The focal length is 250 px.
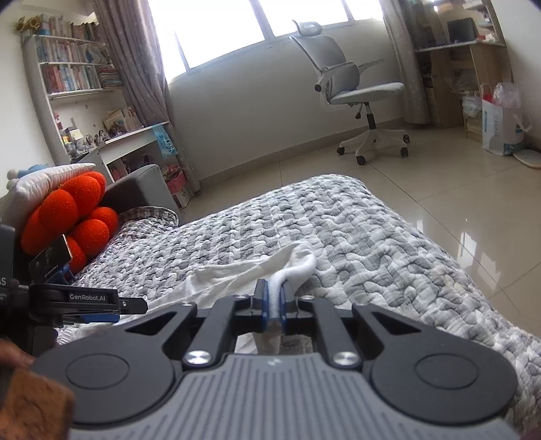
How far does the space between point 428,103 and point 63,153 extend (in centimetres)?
277.3

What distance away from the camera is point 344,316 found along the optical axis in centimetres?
8.2

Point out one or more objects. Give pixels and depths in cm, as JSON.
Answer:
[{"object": "white office chair", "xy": [355, 97], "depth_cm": 140.3}]

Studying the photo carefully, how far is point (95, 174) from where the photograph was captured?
0.675 meters

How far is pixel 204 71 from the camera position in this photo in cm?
186.5

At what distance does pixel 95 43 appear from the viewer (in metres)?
1.344

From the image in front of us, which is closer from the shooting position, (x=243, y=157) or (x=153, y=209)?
(x=153, y=209)

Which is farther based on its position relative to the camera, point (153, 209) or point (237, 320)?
point (153, 209)

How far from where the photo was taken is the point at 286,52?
1799 millimetres

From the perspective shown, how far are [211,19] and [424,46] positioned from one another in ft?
6.350

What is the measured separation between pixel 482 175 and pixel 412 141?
76.9cm

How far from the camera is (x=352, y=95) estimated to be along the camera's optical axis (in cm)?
139.1

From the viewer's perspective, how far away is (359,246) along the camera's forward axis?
0.261 meters

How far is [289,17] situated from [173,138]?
1514mm

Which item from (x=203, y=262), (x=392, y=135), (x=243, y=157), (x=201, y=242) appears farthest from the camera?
(x=243, y=157)

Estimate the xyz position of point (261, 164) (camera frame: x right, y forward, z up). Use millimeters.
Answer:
(-93, 2269, 549)

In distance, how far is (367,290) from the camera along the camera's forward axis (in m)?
0.207

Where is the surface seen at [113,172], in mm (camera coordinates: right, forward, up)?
(-1128, 1514, 371)
